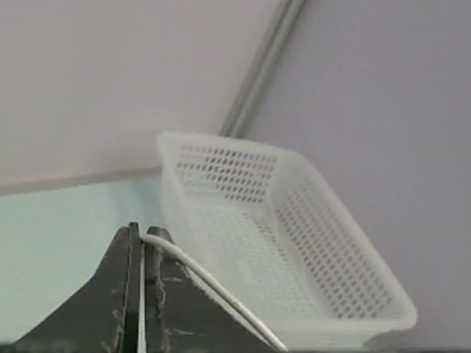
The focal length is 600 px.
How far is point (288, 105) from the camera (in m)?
0.94
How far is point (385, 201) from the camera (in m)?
0.83
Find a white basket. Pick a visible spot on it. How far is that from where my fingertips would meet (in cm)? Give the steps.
Where the fingertips would meet: pixel (142, 242), depth ≈ 14.9 cm
White basket: pixel (248, 205), depth ≈ 94.5 cm
Forward = object depth - fingertip depth = 94.5 - 14.9 = 79.6 cm
Right of the fingertips ≈ 15.6 cm
Down from the fingertips ≈ 3.7 cm
Total distance = sqrt(forward^2 + right^2 + down^2) = sqrt(79.6^2 + 15.6^2 + 3.7^2) = 81.2 cm
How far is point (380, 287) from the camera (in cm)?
74.4
